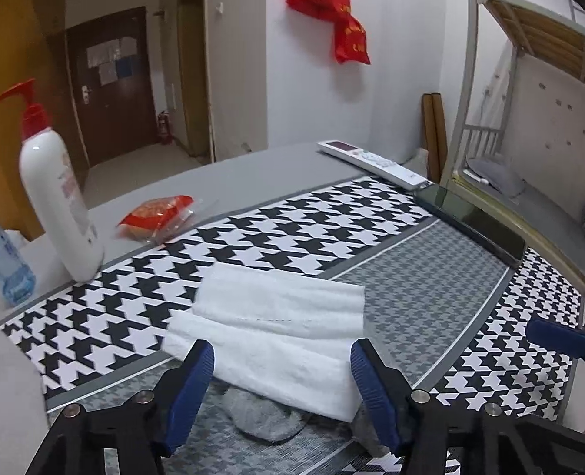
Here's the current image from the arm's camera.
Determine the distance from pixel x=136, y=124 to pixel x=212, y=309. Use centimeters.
369.0 cm
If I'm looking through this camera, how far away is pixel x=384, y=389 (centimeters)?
7.4 cm
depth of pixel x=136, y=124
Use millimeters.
2859 mm
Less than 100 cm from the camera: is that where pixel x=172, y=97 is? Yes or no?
no
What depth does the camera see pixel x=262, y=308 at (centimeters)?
15.2 cm
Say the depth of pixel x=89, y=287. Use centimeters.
19.3 cm
